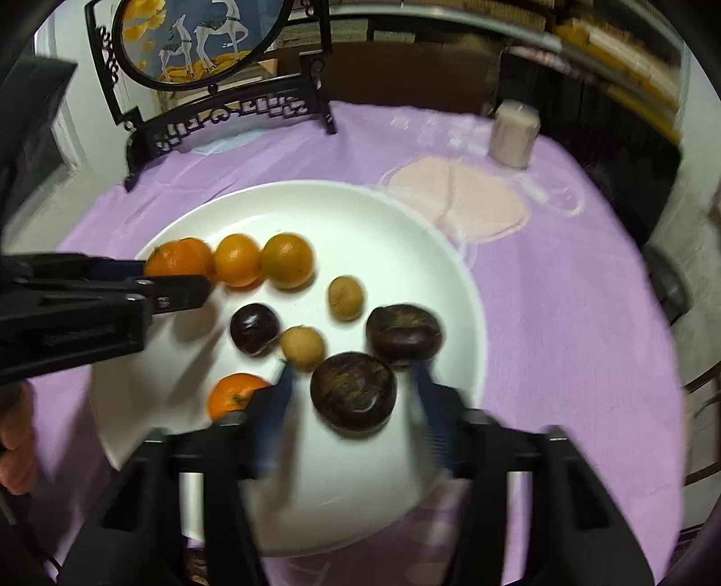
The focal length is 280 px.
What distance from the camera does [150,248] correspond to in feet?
0.593

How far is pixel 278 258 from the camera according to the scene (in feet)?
0.551

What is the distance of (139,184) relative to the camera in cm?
34.8

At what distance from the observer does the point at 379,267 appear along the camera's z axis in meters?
0.194

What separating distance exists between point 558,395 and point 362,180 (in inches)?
10.64

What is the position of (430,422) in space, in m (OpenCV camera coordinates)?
(0.024, 0.042, 0.082)

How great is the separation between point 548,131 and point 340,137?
2.547 meters

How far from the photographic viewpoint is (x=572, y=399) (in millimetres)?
131

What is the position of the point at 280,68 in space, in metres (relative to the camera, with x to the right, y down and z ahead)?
(-0.309, -0.916, 0.816)

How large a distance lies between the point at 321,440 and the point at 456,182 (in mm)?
280

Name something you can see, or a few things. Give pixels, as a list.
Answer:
- round painted panel (198, 35)

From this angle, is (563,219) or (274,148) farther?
(274,148)

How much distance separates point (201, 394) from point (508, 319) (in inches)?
8.17

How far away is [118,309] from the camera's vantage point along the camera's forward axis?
6.3 cm

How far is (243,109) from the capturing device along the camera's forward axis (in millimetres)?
371

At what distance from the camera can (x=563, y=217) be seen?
24.1cm

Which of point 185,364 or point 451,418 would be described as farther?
point 185,364
